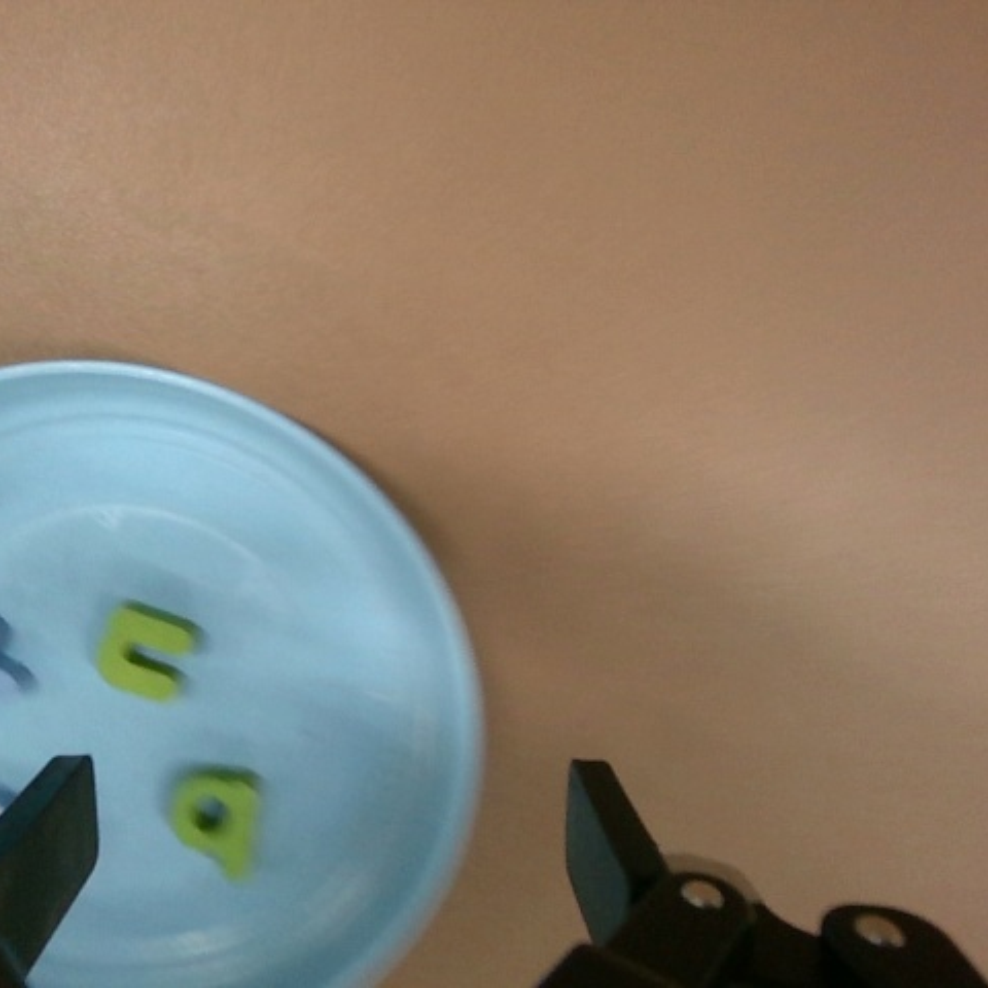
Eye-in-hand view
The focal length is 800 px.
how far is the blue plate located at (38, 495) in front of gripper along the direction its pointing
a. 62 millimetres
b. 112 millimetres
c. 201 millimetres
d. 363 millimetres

a.

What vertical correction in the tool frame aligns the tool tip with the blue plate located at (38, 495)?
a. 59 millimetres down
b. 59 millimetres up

b.

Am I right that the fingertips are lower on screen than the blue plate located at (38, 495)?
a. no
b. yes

b.

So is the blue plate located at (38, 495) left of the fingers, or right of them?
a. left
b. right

a.

